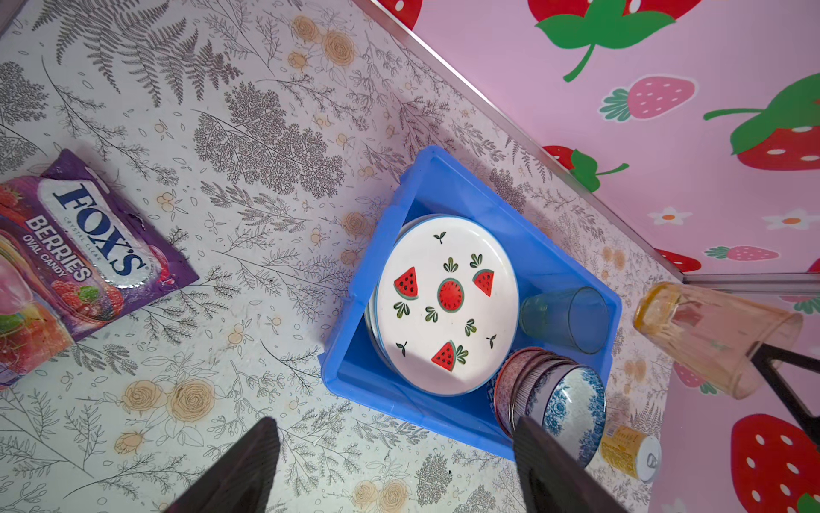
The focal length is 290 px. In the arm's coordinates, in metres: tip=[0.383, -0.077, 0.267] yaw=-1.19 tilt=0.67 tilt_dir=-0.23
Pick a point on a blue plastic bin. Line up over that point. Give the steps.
Blue plastic bin: at (440, 187)
Going straight down, the gripper lands at: (301, 333)
Gap right in the picture ≈ 0.146 m
Gap up in the picture ≈ 0.158 m
Picture right, in the arm's axes = (cos(yaw), sin(yaw)) = (cos(-1.19), sin(-1.19)) = (0.372, -0.928)
Picture up, in the arm's axes = (-sin(yaw), cos(yaw)) = (0.928, 0.372)
Move = gap right · picture right + gap up · picture up = 0.146 · (0.372, -0.928) + 0.158 · (0.928, 0.372) = (0.201, -0.077) m
Goal = tip + move = (0.383, -0.077) + (0.201, -0.077) = (0.584, -0.154) m
Length of the move = √(0.201² + (-0.077)²) = 0.215 m
Lined up before moving (within 0.02 m)? 0.215 ≥ 0.02, so no
